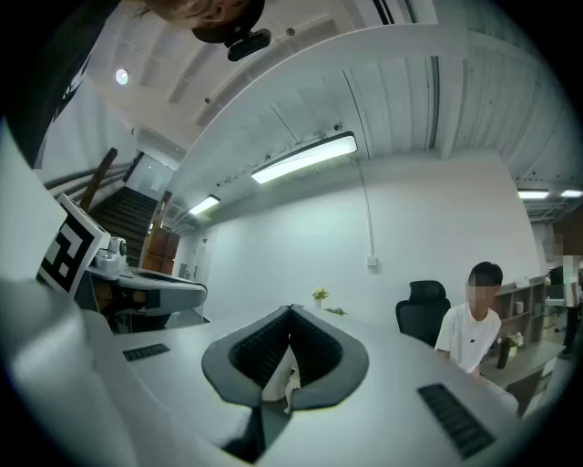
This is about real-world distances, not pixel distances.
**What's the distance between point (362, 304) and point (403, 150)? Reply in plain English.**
About 1.78 m, straight-line.

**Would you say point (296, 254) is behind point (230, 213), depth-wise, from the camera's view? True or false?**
False.

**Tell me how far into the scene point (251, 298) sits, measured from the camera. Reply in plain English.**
Somewhere near 1.67 m.

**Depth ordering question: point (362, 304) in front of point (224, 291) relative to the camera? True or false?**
True.

